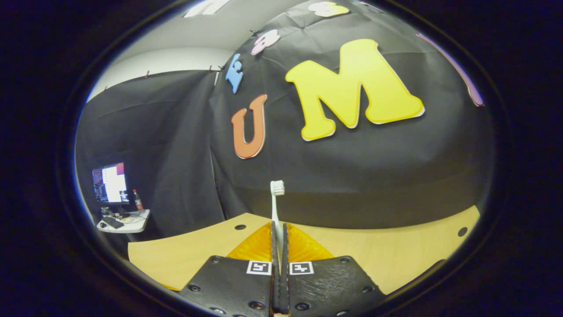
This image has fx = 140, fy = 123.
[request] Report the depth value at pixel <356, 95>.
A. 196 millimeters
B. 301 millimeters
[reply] B. 301 millimeters
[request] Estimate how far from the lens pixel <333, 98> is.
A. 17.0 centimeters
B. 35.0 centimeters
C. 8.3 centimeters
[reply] B. 35.0 centimeters
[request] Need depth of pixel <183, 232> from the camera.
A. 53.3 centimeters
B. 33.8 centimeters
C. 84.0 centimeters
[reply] C. 84.0 centimeters
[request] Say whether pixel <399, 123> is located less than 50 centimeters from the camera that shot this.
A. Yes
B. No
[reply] A. Yes
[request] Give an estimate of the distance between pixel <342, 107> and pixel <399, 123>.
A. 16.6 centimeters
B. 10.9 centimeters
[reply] A. 16.6 centimeters
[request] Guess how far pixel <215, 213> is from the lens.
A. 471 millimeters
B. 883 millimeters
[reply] B. 883 millimeters
